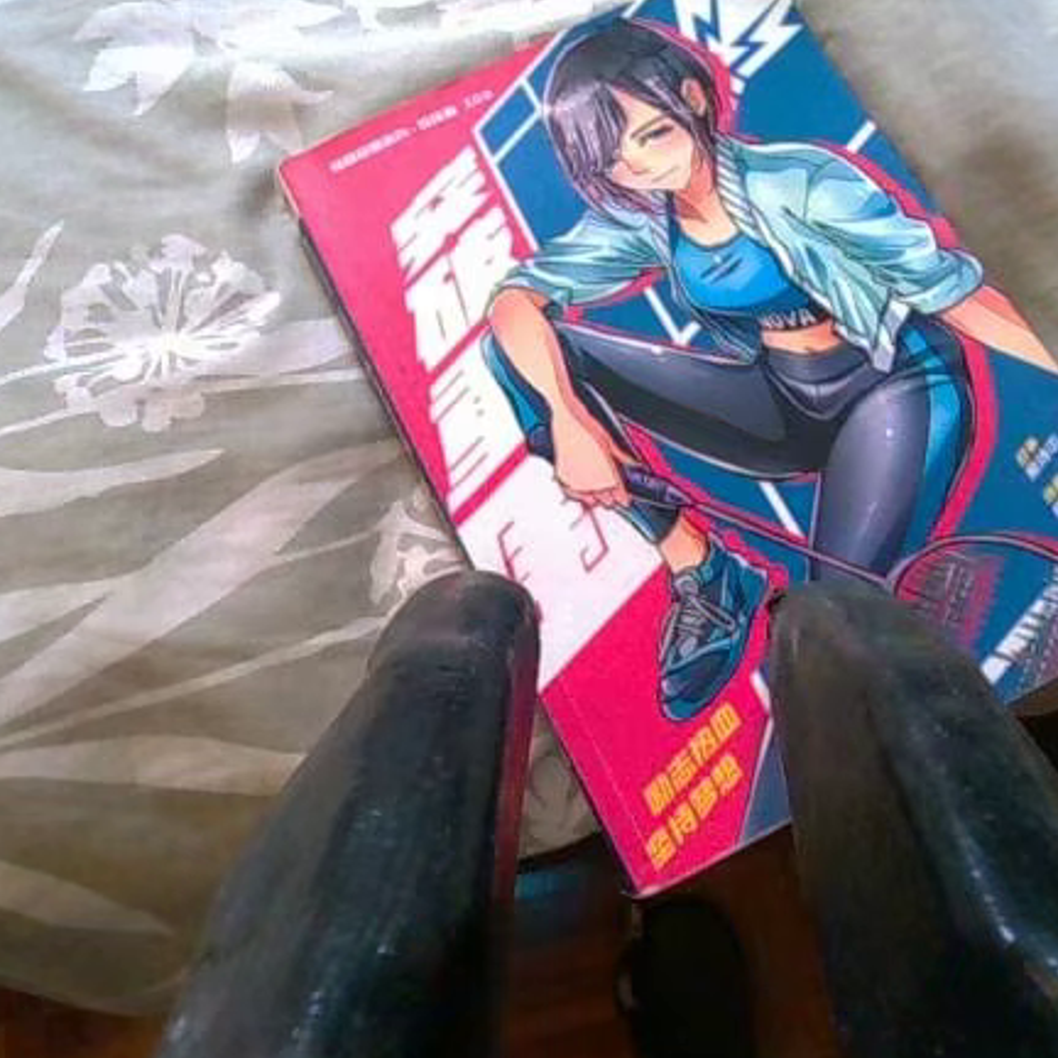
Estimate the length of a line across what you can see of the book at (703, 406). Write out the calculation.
True size ~ 14.6 cm
Edges: (458, 532), (981, 265)
Size in pixels = sqrt((981 - 458)**2 + (532 - 265)**2) = 587 px
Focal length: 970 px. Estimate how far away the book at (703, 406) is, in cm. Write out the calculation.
Distance = focal length * true size / size in pixels = 970 * 14.6 / 587 = 24.1 cm
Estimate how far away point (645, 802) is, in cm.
21.2
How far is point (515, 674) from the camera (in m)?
0.08
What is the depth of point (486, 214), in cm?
24.8
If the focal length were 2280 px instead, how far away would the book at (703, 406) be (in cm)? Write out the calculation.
Distance = focal length * true size / size in pixels = 2280 * 14.6 / 587 = 56.7 cm
